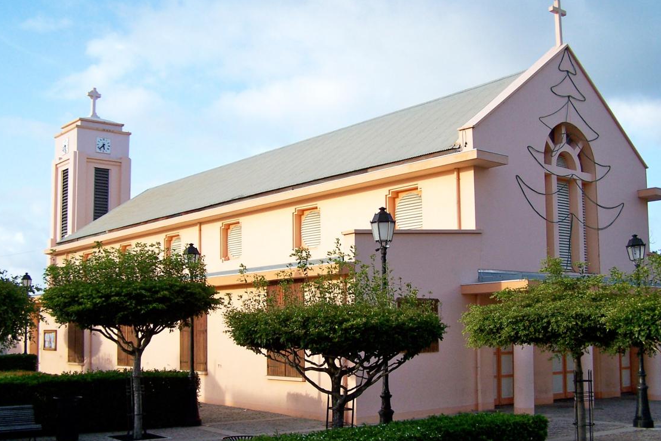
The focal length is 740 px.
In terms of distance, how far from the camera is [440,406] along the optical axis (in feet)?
59.2

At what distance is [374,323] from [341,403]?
137cm

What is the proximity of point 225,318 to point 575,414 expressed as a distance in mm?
6681

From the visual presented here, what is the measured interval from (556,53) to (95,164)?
28.8 meters

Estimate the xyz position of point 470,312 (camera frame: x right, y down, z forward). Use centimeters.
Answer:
(263, 174, 1394)

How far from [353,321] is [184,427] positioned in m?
8.80

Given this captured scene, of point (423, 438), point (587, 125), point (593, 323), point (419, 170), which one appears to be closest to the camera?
point (423, 438)

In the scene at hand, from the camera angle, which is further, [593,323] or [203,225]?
[203,225]

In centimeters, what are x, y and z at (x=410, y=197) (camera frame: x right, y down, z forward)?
(228, -65, 2109)

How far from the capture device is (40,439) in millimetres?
15317

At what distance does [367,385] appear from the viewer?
10.7 metres

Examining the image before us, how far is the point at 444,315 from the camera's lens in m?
18.4

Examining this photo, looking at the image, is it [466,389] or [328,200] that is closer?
[466,389]

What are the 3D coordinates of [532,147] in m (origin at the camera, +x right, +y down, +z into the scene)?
(5.85, -2.12, 21.52)

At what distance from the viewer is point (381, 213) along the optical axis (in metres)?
14.0

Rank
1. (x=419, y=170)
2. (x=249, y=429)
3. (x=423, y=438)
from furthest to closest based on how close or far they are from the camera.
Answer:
(x=419, y=170), (x=249, y=429), (x=423, y=438)

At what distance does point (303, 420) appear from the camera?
18.0 meters

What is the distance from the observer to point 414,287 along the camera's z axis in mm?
17884

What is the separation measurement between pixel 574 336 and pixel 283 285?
497cm

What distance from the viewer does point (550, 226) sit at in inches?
865

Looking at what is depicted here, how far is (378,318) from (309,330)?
989 mm

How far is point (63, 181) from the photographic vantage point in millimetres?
43425

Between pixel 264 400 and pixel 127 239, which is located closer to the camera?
pixel 264 400
